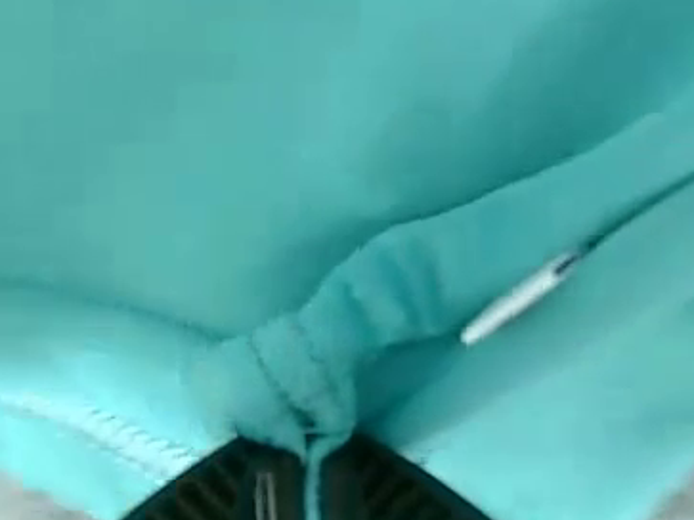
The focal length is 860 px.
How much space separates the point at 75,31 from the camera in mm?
117

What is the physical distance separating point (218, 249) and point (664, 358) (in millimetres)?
72

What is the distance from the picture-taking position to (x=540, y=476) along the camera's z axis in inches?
5.68

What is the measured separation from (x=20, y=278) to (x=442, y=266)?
6.3 cm

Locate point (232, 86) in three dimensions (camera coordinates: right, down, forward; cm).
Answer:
(-1.6, -2.4, 12.3)

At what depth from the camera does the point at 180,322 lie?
5.28 inches

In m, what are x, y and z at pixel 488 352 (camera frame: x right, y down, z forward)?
(0.022, 0.014, 0.132)

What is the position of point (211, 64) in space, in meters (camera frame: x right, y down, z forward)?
(-0.019, -0.027, 0.121)

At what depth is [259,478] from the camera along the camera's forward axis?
0.116 m

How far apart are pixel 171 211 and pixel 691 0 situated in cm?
8.1

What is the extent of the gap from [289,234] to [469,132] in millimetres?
31

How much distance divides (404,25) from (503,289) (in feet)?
0.135

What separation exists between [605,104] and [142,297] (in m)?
0.075

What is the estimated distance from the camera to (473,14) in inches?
4.82

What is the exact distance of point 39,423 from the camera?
0.131m

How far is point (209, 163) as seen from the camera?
0.415 ft

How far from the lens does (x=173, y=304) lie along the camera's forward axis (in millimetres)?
133

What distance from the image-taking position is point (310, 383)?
12.9cm
